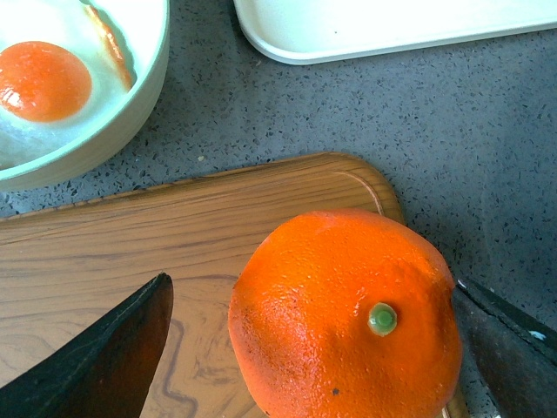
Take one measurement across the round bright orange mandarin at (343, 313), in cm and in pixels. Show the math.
Actual size ≈ 6.5 cm
Edge pixels: (229, 313), (452, 313)
Apparent size = 452 - 229 = 223 px
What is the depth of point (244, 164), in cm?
17.8
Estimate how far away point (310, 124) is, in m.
0.19
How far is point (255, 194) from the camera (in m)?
0.16
